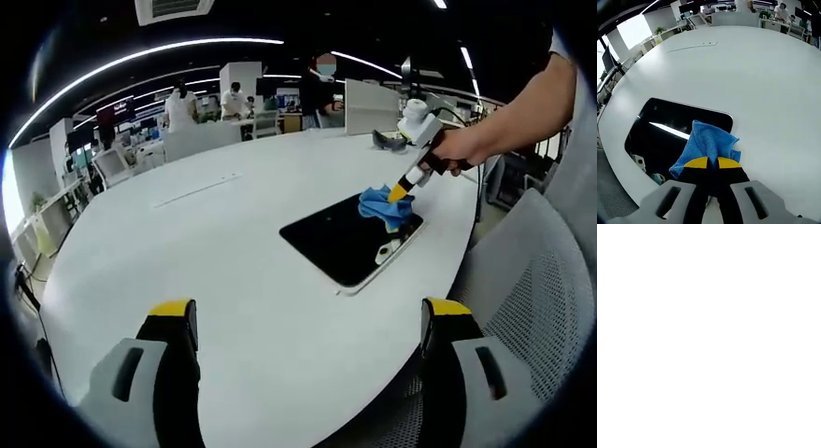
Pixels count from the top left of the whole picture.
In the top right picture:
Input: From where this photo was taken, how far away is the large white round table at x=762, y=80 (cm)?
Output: 19.7cm.
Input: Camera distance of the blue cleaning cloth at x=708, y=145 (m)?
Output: 0.110m.
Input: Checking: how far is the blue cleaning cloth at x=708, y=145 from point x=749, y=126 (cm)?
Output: 7.9cm.
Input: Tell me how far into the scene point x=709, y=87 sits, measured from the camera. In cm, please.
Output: 21.2cm.
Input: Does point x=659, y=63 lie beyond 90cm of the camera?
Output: Nope.
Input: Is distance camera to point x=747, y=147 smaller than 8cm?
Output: Nope.
